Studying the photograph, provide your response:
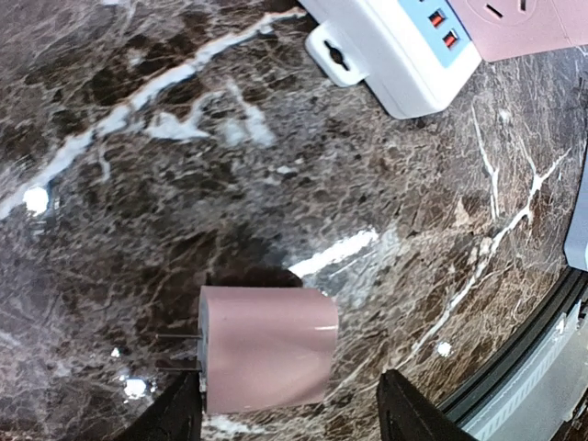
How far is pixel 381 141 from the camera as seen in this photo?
0.127 m

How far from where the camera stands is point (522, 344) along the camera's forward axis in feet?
0.691

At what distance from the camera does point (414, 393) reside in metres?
0.073

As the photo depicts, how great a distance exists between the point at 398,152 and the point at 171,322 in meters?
0.115

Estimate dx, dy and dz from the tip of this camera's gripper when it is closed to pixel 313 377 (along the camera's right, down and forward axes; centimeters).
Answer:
(0.6, -0.3, 0.2)

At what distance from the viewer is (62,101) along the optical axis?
3.21 inches

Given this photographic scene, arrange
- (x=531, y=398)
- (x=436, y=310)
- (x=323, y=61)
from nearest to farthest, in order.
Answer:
1. (x=323, y=61)
2. (x=436, y=310)
3. (x=531, y=398)

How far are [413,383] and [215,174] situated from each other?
157 millimetres

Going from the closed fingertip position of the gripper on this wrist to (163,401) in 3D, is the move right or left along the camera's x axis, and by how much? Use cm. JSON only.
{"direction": "left", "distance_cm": 3.5}

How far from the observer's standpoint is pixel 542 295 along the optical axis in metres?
0.214

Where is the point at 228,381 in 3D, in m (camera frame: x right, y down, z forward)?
(-0.017, 0.048, 0.085)

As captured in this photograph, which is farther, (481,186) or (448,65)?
(481,186)

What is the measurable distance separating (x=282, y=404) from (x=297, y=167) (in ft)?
0.273

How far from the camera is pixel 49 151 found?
0.269ft

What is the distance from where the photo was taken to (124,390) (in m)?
0.100

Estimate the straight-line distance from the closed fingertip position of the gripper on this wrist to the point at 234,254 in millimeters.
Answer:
50

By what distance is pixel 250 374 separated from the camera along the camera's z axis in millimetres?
87

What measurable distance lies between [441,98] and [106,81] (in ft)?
0.386

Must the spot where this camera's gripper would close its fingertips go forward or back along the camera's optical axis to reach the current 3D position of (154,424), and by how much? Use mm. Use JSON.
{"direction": "back", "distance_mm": 33}

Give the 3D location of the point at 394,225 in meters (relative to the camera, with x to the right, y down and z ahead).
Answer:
(0.048, 0.002, 0.134)

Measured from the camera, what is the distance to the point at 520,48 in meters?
0.087

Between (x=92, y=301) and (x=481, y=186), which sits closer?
(x=92, y=301)

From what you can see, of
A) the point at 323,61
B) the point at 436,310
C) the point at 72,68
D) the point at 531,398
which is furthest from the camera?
the point at 531,398

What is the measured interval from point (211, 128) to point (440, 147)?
109 mm

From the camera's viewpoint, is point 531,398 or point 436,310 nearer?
point 436,310

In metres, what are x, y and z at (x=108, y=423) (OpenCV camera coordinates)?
(-0.074, 0.084, 0.098)

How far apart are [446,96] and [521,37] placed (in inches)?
1.68
